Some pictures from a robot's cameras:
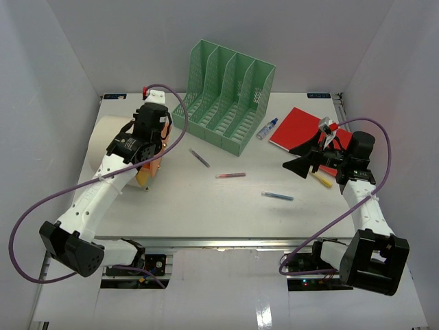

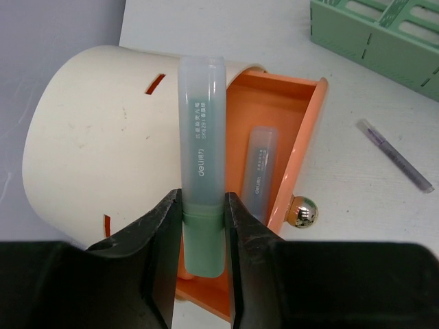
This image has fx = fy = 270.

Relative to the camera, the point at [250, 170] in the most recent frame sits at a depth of 21.9 centimeters.
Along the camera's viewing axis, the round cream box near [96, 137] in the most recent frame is 20.4 centimeters out.
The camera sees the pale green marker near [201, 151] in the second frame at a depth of 12.9 centimeters.
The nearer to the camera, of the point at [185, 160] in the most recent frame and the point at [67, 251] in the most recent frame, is the point at [67, 251] in the most recent frame.
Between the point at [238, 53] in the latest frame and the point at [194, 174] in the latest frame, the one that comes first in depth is the point at [194, 174] in the latest frame.
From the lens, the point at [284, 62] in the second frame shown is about 41.7 centimeters away.
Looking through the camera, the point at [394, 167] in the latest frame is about 35.0 centimeters away.
